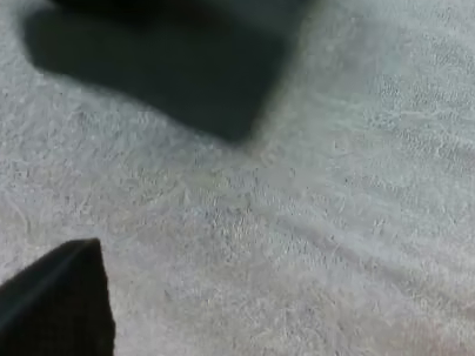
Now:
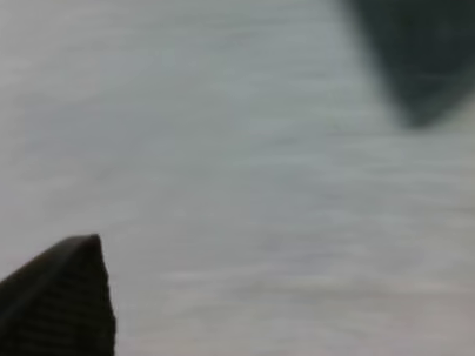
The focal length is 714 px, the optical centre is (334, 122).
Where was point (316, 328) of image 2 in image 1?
[445, 177]
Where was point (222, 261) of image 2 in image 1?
[372, 98]
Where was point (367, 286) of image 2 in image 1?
out of view
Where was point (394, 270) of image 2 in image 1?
out of view
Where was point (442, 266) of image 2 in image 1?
out of view
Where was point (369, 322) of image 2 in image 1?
out of view
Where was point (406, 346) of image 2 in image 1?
out of view
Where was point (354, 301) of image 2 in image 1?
out of view
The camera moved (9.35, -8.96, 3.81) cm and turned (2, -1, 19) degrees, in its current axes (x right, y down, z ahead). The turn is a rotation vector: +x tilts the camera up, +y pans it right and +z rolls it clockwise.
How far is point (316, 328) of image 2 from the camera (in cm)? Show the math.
Same point in image 1: (445, 177)
Lens distortion: small
Without the rotation = (445, 177) rotated by (-2, 1, -19) degrees = (474, 160)
Parallax in y = 160 - 328 = -168 px
Pixels from centre = 160 - 122 = 38 px
Depth = (focal length * move down - pixels from centre * move ahead) / parallax = (714 * (-8.96) - 38 * 3.81) / (-168) = (-6397.44 - 144.78) / (-168) = -6542.22 / (-168) = 38.9 cm
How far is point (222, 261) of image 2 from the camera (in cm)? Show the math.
Same point in image 1: (372, 98)
Lens distortion: small
Without the rotation = (372, 98) rotated by (-2, 1, -19) degrees = (378, 109)
Parallax in x = 378 - 222 = 156 px
Pixels from centre = 378 - 334 = 44 px
Depth = (focal length * move right - pixels from centre * move ahead) / parallax = (714 * 9.35 - 44 * 3.81) / 156 = (6675.9 - 167.64) / 156 = 6508.26 / 156 = 41.7 cm
